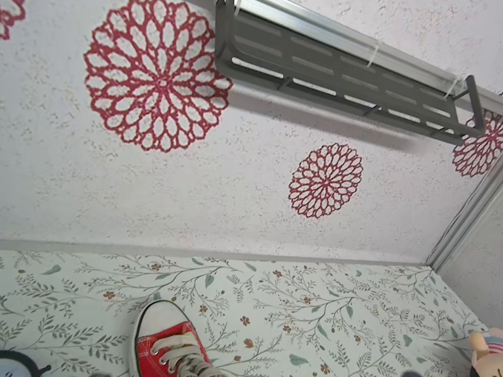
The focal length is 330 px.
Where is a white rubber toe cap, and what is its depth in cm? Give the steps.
Location: (161, 316)
Edges: (140, 324), (179, 308)
Size in the image = √((179 - 140)² + (324 - 308)²) = 42 px
Real size ≈ 5.8 cm
Depth = focal length · real size / size in the image = 330 · 5.8 / 42 = 45.6 cm
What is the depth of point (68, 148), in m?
0.469
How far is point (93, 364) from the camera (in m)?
0.401
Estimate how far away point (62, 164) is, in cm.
47.8
